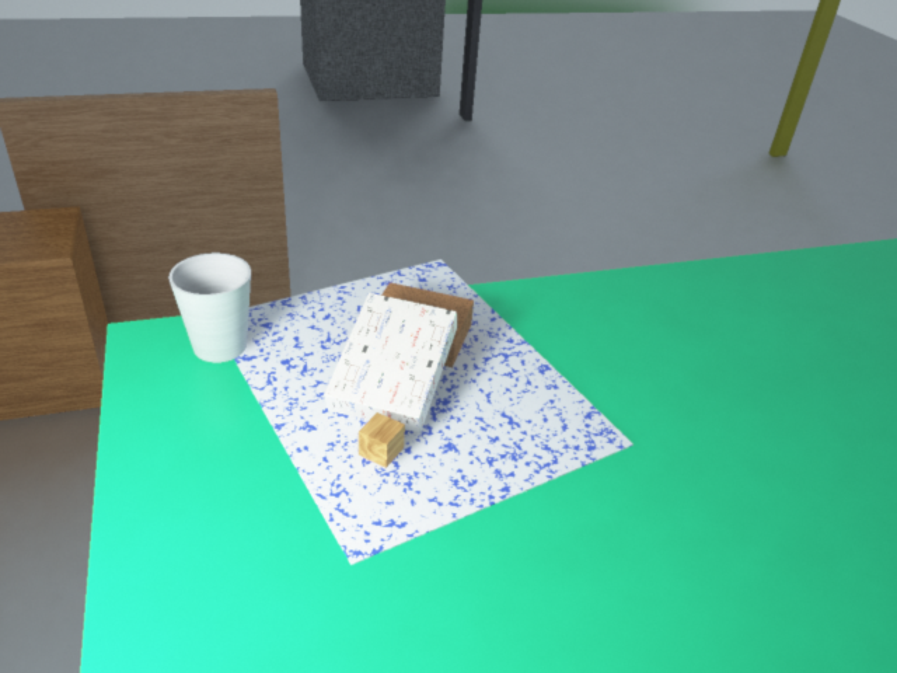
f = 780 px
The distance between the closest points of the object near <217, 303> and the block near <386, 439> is 20 centimetres.
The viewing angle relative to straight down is 53°.
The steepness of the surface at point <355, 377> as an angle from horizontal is 18°.
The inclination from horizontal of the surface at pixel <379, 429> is 0°.
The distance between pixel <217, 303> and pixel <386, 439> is 24 centimetres.
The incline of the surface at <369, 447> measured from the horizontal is 90°.
